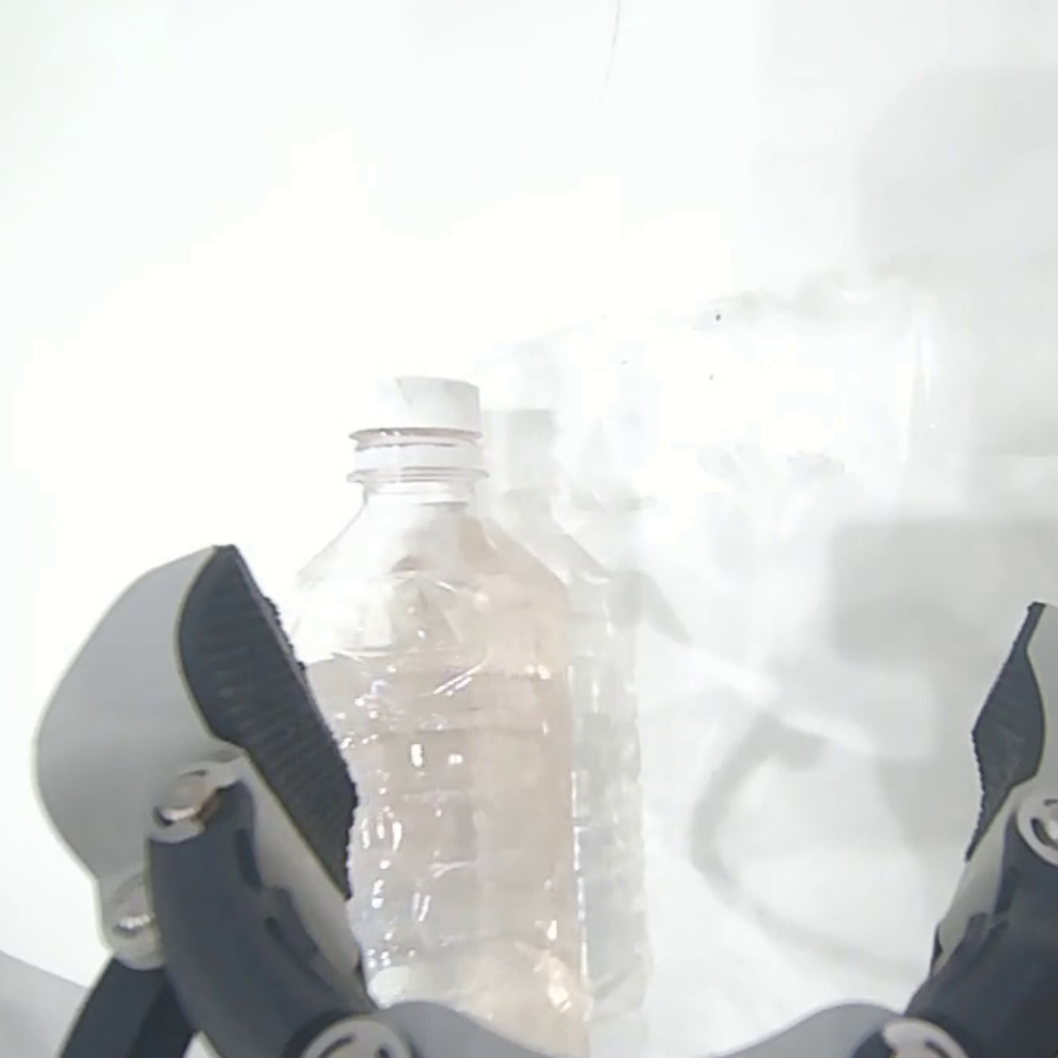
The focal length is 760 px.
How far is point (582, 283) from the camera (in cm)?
19.2
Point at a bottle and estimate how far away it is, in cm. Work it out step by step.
Position in the image: (525, 437)
Edge pixels: (535, 412), (644, 993)
Apparent span = √((644 − 535)² + (993 − 412)²) = 591 px
True span ≈ 16.2 cm
Depth = focal length × true span ÷ apparent span = 760 × 16.2 ÷ 591 = 20.8 cm
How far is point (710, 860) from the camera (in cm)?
19.7
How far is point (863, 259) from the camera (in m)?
0.172
